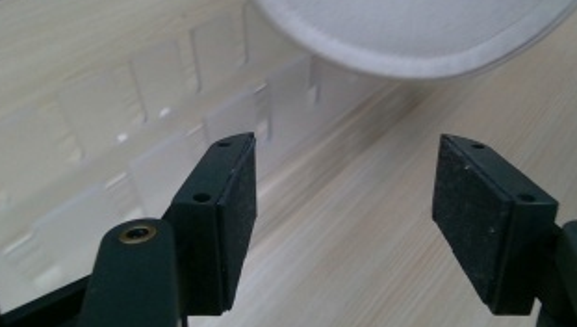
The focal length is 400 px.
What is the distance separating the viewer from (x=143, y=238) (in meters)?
0.07

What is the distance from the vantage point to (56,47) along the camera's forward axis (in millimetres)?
348

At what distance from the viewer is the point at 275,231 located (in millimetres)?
226

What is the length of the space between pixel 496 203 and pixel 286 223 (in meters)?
0.16

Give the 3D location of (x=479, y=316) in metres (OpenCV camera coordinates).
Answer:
(0.092, 0.074, 0.186)

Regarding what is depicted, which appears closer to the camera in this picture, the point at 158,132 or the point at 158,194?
the point at 158,194

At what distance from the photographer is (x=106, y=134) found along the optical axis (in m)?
0.25

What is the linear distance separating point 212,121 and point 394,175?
0.386 feet

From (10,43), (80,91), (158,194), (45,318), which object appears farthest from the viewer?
(10,43)

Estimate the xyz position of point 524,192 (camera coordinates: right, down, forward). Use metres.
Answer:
(0.045, 0.005, 0.073)

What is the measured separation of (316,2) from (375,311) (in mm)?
150

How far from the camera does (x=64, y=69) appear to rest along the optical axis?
327 mm

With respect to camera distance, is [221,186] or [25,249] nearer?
[221,186]

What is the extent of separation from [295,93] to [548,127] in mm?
178

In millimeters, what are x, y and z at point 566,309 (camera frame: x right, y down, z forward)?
(48, 25, 65)

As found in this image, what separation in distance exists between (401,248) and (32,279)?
169mm

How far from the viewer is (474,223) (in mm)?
83

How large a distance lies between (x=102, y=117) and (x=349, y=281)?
170mm

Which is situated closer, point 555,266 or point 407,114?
point 555,266

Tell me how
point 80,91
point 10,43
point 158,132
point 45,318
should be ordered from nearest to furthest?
point 45,318 < point 80,91 < point 158,132 < point 10,43

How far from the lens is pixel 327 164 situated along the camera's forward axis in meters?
0.26

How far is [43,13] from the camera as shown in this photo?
15.15 inches

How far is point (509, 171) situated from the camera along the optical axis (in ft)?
0.27
